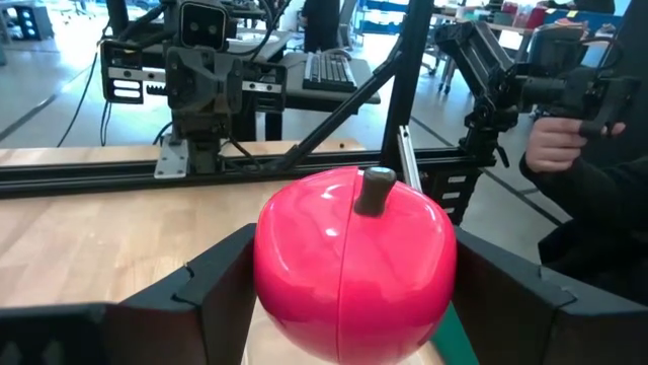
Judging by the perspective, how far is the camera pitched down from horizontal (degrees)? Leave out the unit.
32
